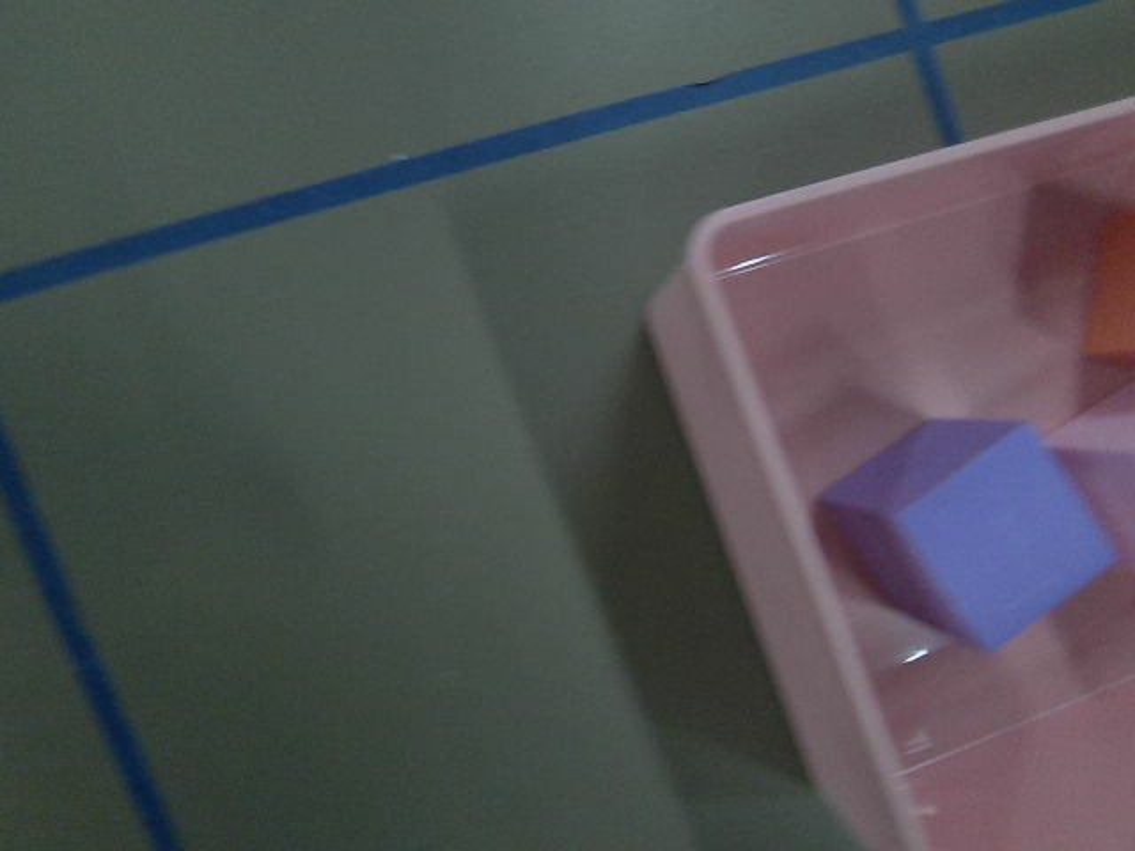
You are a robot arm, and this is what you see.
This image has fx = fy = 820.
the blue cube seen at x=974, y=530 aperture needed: 83 mm
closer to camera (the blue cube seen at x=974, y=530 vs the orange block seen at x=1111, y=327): The blue cube
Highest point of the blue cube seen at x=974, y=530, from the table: 72 mm
